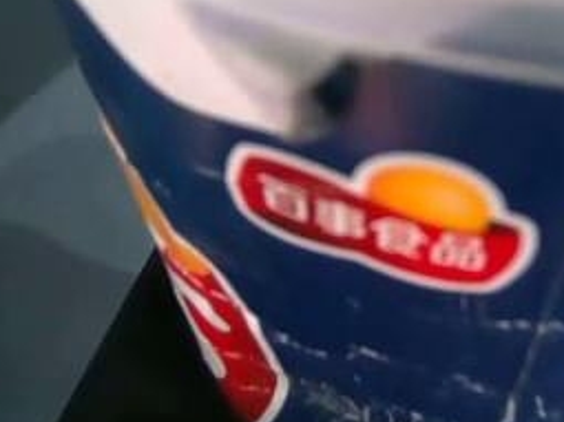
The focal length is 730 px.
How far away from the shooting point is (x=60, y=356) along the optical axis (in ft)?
0.873

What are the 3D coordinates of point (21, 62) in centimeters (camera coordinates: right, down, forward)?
(-11.3, -6.5, 32.5)

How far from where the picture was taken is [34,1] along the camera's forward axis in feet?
1.125

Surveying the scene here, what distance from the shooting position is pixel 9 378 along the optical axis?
10.26 inches

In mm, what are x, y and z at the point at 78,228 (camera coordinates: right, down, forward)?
(-77, 6, 292)

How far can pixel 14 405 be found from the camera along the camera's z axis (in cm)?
25.6

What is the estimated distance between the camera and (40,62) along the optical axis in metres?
0.327

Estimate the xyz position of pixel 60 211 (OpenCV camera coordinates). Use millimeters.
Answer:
(-85, -1, 294)

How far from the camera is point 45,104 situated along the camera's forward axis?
12.46 inches

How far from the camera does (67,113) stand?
0.316 metres

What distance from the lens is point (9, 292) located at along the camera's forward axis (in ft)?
0.904

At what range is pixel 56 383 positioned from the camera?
10.28 inches
